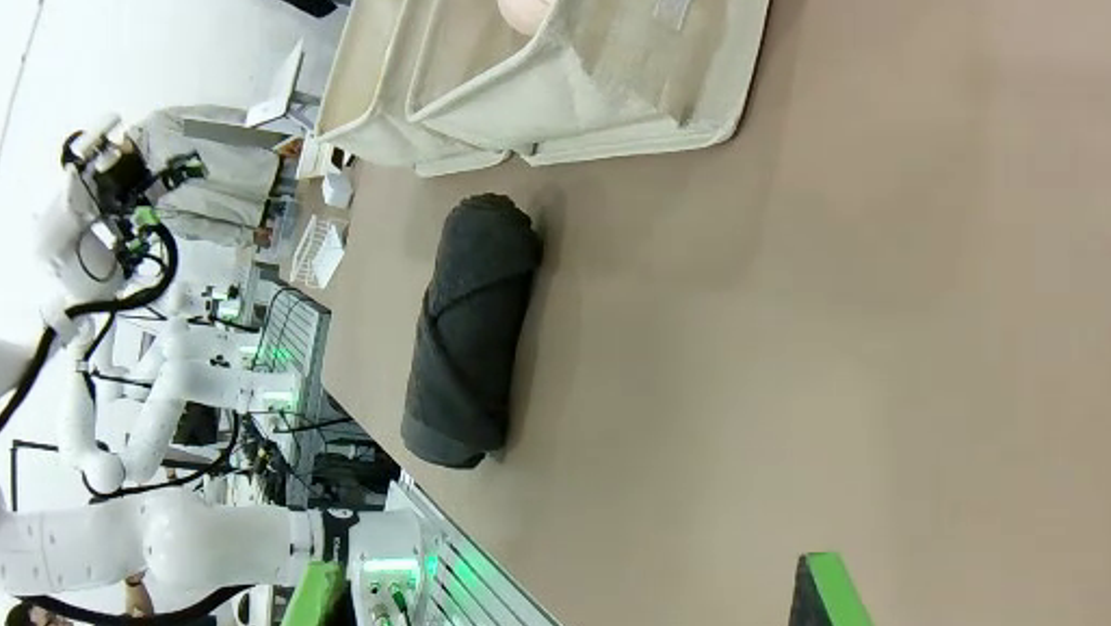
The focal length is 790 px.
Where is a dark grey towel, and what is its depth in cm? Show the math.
Position in the image: (490, 243)
Edges: (445, 464), (497, 196)
Size in pixels = sqrt((497 - 445)^2 + (464 - 196)^2) = 273 px
Physical size: about 20.8 cm
Depth = focal length * physical size / size in pixels = 790 * 20.8 / 273 = 60.2 cm
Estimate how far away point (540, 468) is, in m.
0.565
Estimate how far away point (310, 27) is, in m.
4.608
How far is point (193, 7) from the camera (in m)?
4.208
